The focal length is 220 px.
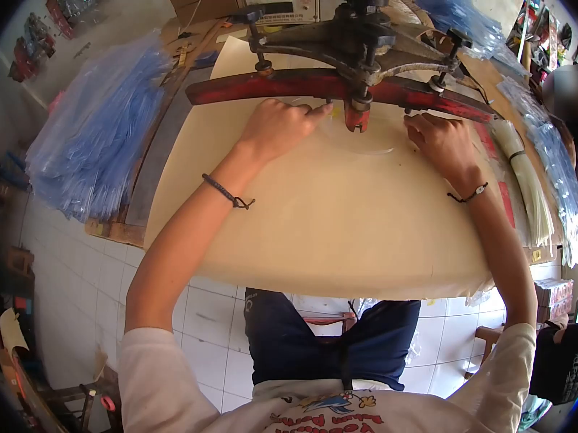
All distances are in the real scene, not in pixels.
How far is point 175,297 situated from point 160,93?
1.264ft

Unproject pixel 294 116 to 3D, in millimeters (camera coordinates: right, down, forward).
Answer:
(7, -121, 248)

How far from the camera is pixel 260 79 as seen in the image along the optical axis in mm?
253

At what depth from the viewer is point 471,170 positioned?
0.739 feet

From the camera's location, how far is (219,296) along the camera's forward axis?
1.083m

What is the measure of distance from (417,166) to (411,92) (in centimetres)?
11.0

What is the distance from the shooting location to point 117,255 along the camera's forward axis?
26.05 inches

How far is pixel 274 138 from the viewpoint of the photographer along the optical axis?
0.873 feet

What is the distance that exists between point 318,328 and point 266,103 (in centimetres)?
106.0

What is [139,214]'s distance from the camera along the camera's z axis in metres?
0.309

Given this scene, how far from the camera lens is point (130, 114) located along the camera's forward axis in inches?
11.96

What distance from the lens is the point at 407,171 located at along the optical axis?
0.282 metres

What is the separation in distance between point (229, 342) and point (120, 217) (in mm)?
954

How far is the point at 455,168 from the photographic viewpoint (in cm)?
23.3

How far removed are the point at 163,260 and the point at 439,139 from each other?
364 mm

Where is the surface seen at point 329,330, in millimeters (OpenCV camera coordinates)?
(214, 602, 1044)

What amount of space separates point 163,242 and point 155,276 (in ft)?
0.139

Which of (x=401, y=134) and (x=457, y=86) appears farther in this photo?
(x=457, y=86)

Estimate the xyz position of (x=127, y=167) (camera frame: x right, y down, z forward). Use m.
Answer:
(-0.289, -0.086, 0.313)
